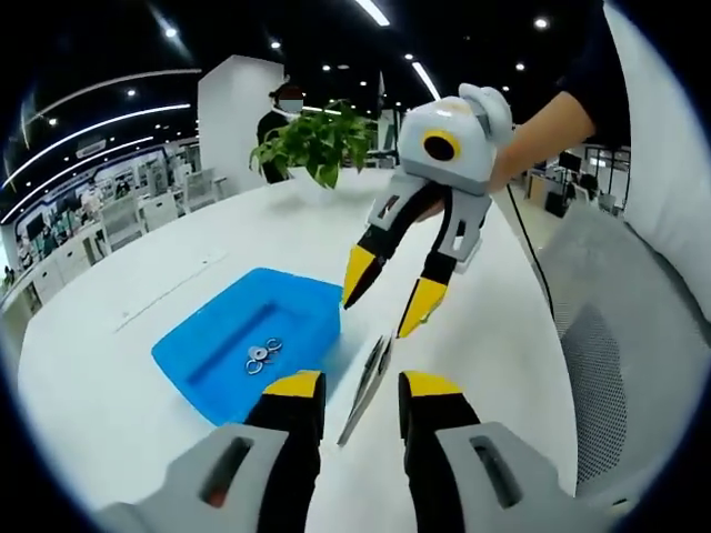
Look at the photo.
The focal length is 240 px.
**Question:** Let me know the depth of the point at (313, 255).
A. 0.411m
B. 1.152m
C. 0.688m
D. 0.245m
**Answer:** A

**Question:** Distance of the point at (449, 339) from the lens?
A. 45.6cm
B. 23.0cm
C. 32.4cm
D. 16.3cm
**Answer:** B

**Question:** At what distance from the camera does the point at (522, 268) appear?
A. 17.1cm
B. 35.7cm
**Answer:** B

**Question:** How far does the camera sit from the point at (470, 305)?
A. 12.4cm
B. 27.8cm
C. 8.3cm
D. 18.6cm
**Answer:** B

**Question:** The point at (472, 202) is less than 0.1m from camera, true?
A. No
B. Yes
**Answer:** A

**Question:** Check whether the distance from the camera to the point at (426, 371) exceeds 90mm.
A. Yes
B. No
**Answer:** A

